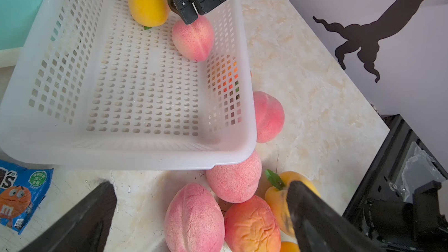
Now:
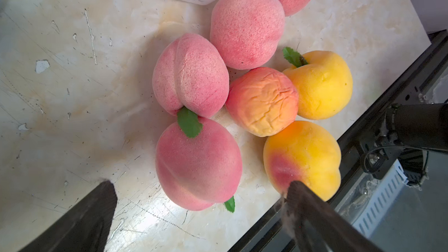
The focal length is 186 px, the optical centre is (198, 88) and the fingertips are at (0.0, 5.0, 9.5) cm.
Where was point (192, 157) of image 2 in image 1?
out of view
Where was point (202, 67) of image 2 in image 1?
[203, 227]
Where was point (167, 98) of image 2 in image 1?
out of view
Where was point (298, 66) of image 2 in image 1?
[278, 190]
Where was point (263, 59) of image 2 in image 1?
[248, 197]
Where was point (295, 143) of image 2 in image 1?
out of view
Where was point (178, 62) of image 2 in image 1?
[185, 221]
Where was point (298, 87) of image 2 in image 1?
[279, 215]
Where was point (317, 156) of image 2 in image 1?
out of view
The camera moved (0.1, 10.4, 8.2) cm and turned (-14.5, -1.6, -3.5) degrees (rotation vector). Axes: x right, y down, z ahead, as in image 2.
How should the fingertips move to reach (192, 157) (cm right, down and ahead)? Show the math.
In image 1: out of view, so can't triangulate
Estimated depth ≈ 14.0 cm
Right of the camera ≈ -0.5 cm
Down from the camera ≈ 4.9 cm
From the fingertips = (right, down, depth) - fingertips = (-0.5, 4.9, 14.0) - (0.0, 5.0, 9.5) = (-0.5, -0.1, 4.5) cm
Between the fingers? no
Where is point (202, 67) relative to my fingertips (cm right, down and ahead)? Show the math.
In image 1: (203, 227)
Lens distortion: small, but non-square pixels can throw off triangulation
Estimated depth ≈ 15.4 cm
Right of the camera = (x - centre x) × depth / focal length = (202 - 198) × 15.4 / 186 = 0.3 cm
Down from the camera = (y - centre y) × depth / focal length = (67 - 88) × 15.4 / 186 = -1.7 cm
From the fingertips = (right, down, depth) - fingertips = (0.3, -1.7, 15.4) - (0.0, 5.0, 9.5) = (0.3, -6.7, 5.9) cm
Between the fingers? no
